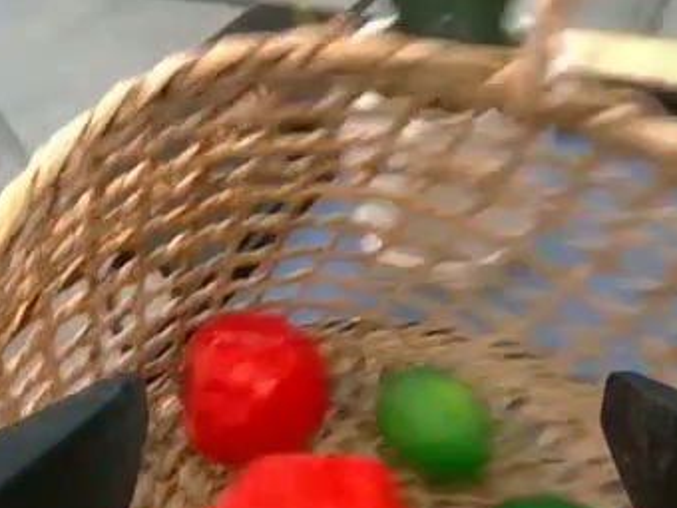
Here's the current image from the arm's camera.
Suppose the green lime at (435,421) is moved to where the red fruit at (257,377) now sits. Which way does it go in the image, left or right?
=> Left.
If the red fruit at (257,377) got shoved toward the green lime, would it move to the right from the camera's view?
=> Yes.
